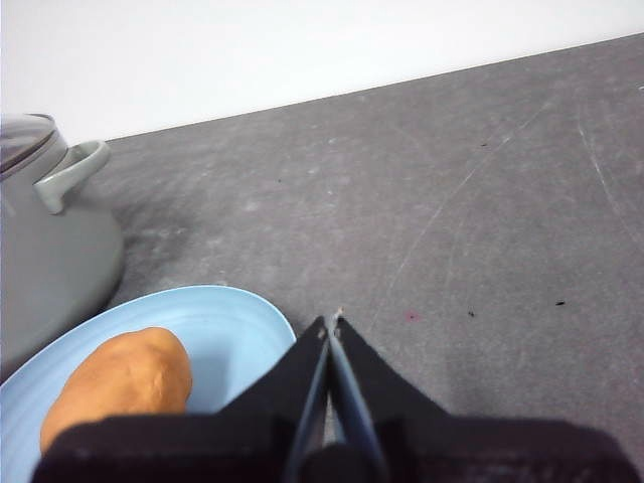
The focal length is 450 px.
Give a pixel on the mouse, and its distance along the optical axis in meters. Not in the image.
which is deeper the spot at pixel (x=196, y=346) or the spot at pixel (x=547, y=86) The spot at pixel (x=547, y=86).
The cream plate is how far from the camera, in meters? Not in the image.
I'm trying to tell which is farther from the camera, the spot at pixel (x=123, y=22) or the spot at pixel (x=388, y=180). The spot at pixel (x=123, y=22).
